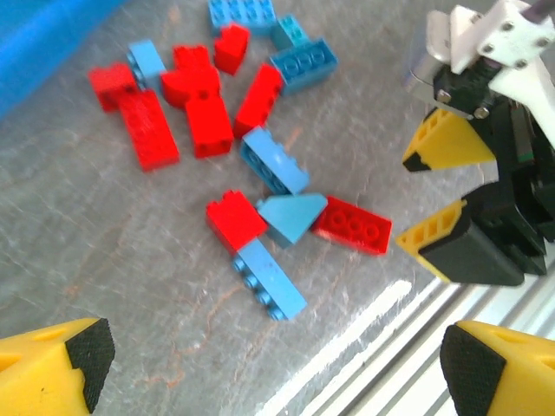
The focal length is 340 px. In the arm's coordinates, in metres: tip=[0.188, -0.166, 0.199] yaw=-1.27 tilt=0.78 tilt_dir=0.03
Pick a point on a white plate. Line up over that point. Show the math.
White plate: pixel (512, 35)
Spot straight below the gripper: (220, 319)
Gap right in the picture: about 0.084 m
Gap up in the picture: about 0.101 m
Picture right, in the arm's axes = (cos(yaw), sin(yaw)) = (cos(-1.27), sin(-1.27)) = (0.296, -0.955)
Picture up, in the arm's axes = (-sin(yaw), cos(yaw)) = (0.955, 0.296)
Move = gap right * picture right + gap up * picture up = 0.084 * (0.296, -0.955) + 0.101 * (0.955, 0.296) = (0.121, -0.050) m
Target = tip + move = (0.188, -0.166) + (0.121, -0.050) = (0.309, -0.216) m
Length of the move = sqrt(0.121^2 + (-0.050)^2) = 0.131 m
Lined up to begin with (within 0.02 m)? 0.131 >= 0.02, so no
